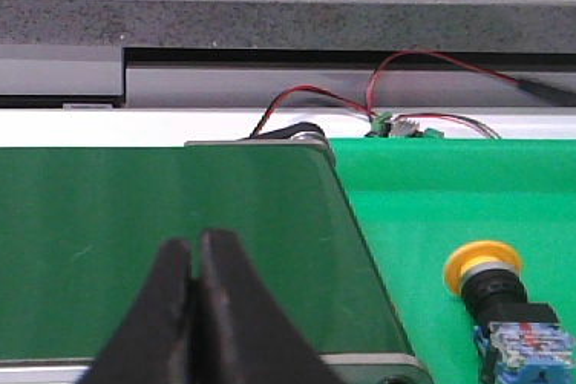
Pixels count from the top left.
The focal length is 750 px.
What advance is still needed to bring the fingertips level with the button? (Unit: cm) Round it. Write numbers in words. eighteen centimetres
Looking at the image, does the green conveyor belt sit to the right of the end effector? no
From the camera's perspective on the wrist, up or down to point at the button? down
